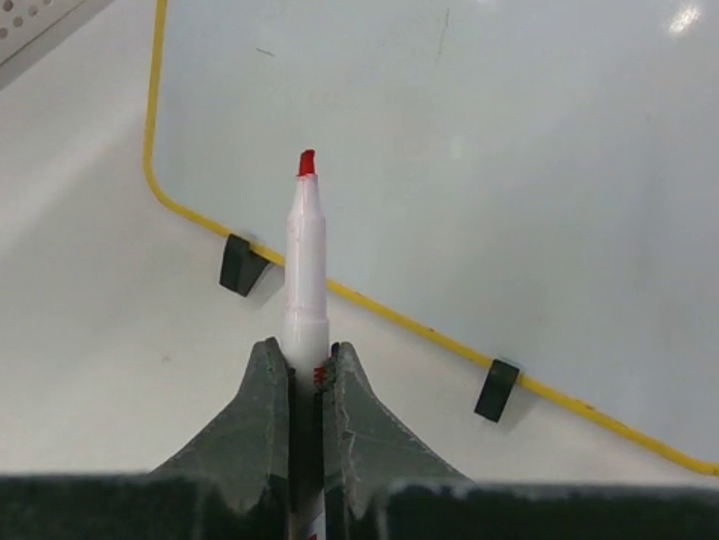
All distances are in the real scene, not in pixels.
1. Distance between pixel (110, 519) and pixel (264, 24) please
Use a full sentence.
The straight-line distance between pixel (110, 519) and pixel (264, 24) is 31.5 centimetres.
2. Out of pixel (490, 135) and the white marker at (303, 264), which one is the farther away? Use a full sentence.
Of pixel (490, 135) and the white marker at (303, 264), the one farther from the camera is pixel (490, 135).
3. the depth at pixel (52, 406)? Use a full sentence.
From where the picture was taken, pixel (52, 406) is about 35.7 centimetres away.
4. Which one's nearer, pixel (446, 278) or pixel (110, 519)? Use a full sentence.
Looking at pixel (446, 278) and pixel (110, 519), what sits nearer the lens is pixel (110, 519).
